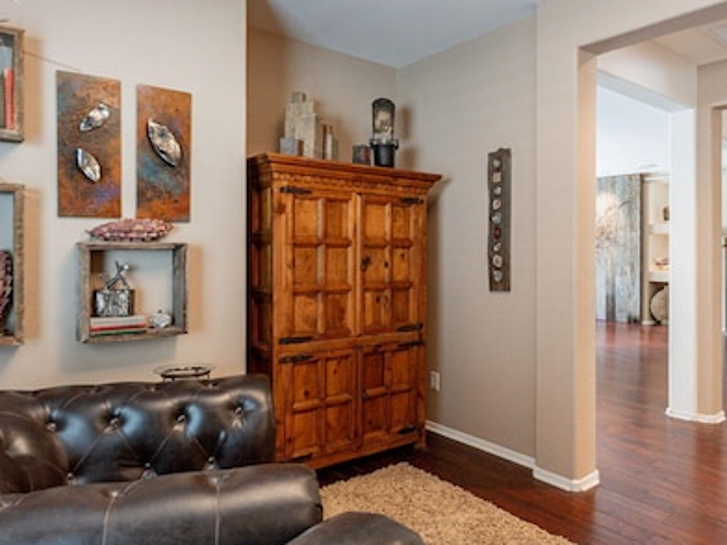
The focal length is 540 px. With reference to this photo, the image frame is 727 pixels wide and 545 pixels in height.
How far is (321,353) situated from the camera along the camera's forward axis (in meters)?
3.33

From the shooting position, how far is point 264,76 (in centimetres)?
377

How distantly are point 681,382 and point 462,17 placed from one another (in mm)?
3232

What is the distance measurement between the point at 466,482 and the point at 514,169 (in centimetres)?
197

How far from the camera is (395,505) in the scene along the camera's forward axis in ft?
9.50

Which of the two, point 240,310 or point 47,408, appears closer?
point 47,408

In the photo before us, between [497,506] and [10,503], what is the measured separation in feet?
7.55

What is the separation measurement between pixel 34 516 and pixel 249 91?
10.1 feet

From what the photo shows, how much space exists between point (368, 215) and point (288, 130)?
76 cm

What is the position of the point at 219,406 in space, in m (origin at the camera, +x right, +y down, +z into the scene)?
(-0.50, 0.48, 2.09)

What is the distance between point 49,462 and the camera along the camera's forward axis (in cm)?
183

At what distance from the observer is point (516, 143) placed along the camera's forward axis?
3.41m

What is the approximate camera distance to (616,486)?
2975 millimetres

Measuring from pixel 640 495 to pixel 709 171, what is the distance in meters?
2.63

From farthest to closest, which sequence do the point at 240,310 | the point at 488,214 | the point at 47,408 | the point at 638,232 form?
the point at 638,232 > the point at 488,214 > the point at 240,310 > the point at 47,408

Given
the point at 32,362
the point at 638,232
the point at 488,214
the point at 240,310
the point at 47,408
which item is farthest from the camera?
the point at 638,232

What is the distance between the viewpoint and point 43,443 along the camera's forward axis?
186 centimetres

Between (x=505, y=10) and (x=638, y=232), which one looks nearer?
(x=505, y=10)

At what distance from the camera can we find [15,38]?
7.84ft

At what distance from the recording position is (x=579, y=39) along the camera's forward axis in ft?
9.36

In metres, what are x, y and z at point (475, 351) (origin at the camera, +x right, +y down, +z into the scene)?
(0.81, 0.55, 3.77)

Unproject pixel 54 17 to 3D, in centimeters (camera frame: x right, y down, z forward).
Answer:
(-131, -111, 254)

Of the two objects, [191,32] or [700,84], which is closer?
[191,32]
